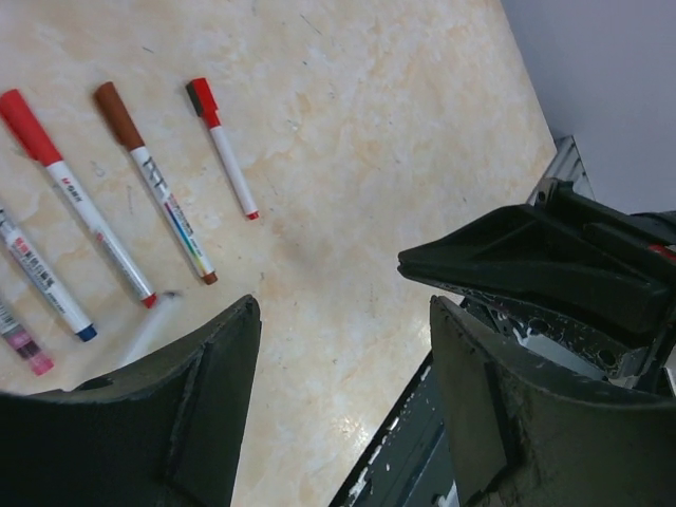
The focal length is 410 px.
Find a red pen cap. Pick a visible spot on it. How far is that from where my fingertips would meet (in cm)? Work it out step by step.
Where the fingertips would meet: at (346, 307), depth ~ 14.9 cm
Red pen cap: at (17, 115), depth ~ 22.1 cm
Forward = object depth - fingertip depth = 22.1 - 14.9 = 7.2 cm
Right of the fingertips ~ -17.7 cm
Down from the fingertips ~ -9.4 cm
Total distance = sqrt(forward**2 + right**2 + down**2) = sqrt(7.2**2 + (-17.7)**2 + (-9.4)**2) = 21.3 cm
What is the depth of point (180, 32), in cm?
29.0
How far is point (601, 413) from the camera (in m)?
0.049
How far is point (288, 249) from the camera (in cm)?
33.6
